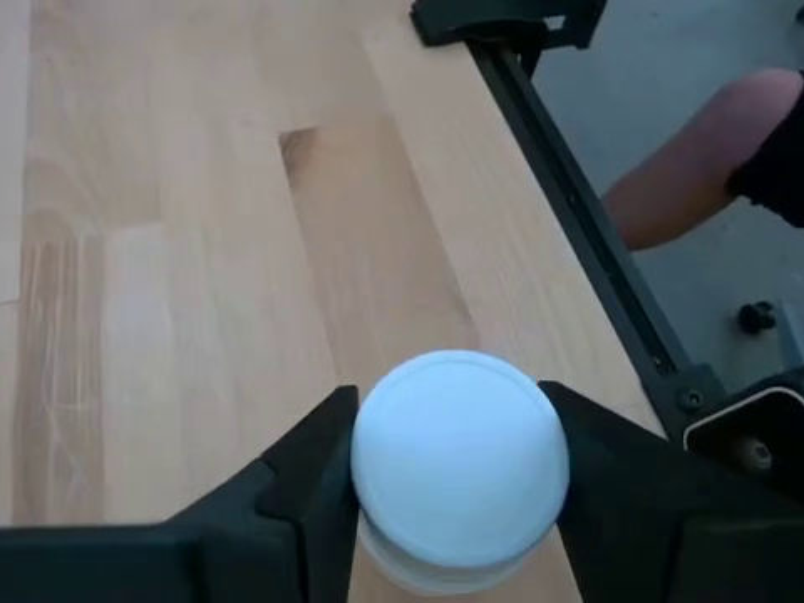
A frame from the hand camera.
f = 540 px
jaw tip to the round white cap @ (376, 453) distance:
2.8 centimeters
